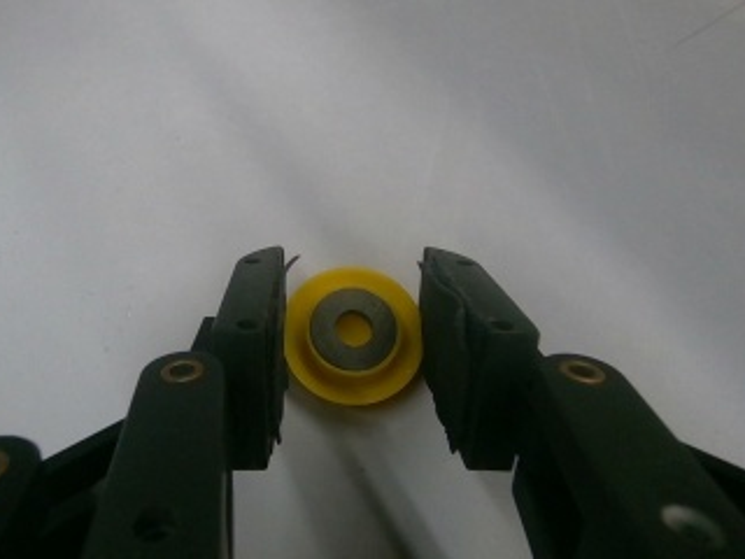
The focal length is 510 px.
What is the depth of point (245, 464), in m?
0.077
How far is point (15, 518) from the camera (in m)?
0.050
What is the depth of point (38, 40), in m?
0.154
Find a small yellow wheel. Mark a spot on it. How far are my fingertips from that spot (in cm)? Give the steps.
Where the fingertips would meet: pixel (353, 308), depth ≈ 11.2 cm
Small yellow wheel: pixel (334, 371), depth ≈ 9.0 cm
Forward = object depth − fingertip depth = 9.0 − 11.2 = -2.2 cm
Right of the fingertips ≈ -0.5 cm
Down from the fingertips ≈ 1.0 cm
Straight-line distance = √(forward² + right² + down²) = √((-2.2)² + (-0.5)² + 1.0²) = 2.5 cm
